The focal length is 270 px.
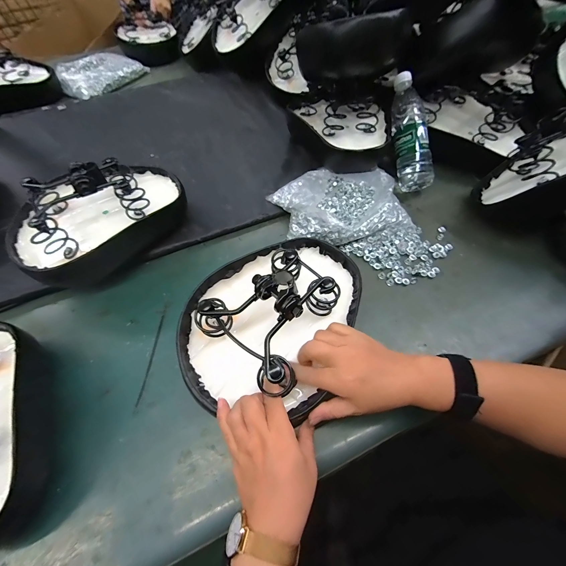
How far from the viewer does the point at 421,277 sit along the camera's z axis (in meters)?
0.466

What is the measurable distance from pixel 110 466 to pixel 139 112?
847 mm

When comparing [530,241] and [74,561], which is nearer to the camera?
[74,561]

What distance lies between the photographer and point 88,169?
15.92 inches

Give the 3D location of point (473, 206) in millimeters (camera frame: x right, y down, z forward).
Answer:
(361, -145, 509)

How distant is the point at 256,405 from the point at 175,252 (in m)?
0.334

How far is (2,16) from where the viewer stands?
1324 millimetres

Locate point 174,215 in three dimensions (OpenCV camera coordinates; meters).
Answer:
(-0.202, -0.125, 0.499)

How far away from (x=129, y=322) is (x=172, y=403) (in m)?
0.155

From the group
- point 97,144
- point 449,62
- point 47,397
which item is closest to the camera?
point 47,397

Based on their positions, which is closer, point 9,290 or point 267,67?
point 9,290

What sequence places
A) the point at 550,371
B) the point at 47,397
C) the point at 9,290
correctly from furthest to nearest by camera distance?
the point at 9,290 > the point at 47,397 > the point at 550,371

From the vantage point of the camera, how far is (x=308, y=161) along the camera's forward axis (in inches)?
23.96

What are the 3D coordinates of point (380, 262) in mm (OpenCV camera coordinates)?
(176, -38, 485)

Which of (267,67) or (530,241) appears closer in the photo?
(530,241)

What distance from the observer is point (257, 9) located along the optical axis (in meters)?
0.736

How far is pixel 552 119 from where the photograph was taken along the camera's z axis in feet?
1.361

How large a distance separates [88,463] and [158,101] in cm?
89.2

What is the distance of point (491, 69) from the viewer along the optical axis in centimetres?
67.1

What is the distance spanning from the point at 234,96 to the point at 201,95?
10.3cm

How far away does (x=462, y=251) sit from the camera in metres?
0.492

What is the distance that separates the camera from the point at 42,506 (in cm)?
31.8

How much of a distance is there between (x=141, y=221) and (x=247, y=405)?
358 millimetres
